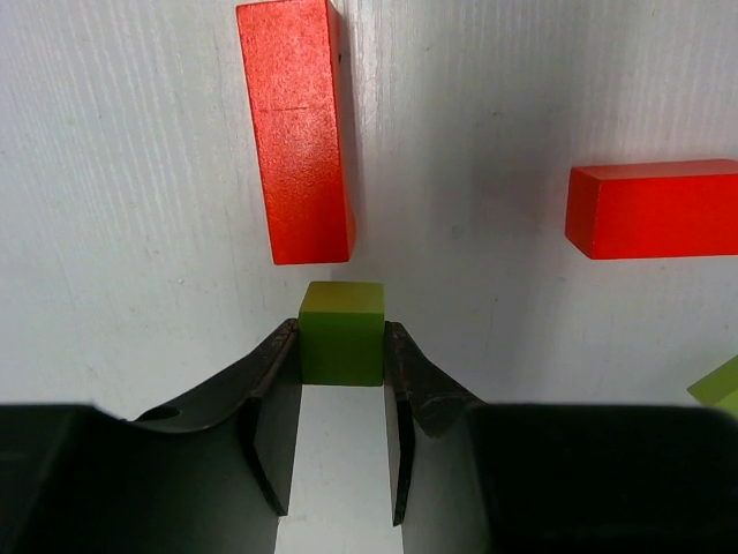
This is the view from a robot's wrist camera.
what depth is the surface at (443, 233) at Somewhere near 164mm.
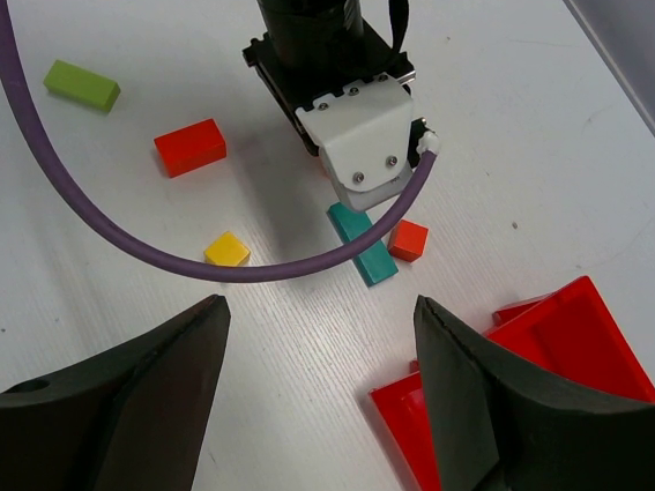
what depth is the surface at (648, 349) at Somewhere near 408mm.
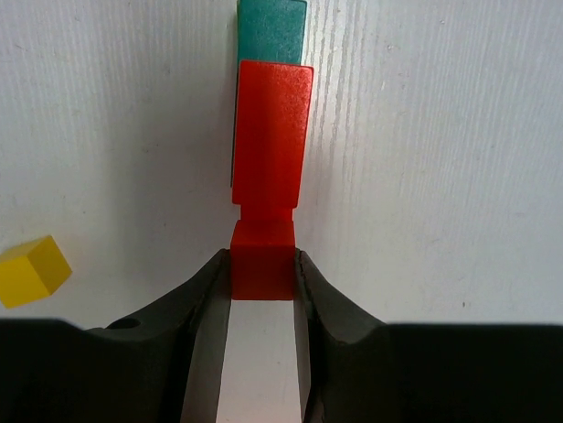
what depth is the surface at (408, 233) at Somewhere near 210mm.
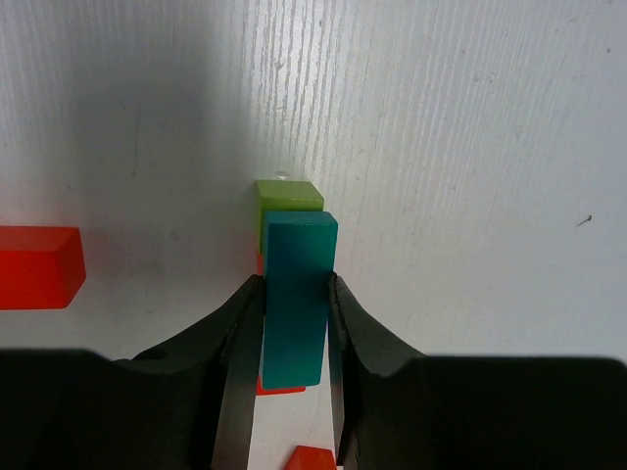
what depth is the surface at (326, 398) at Somewhere near 229mm.
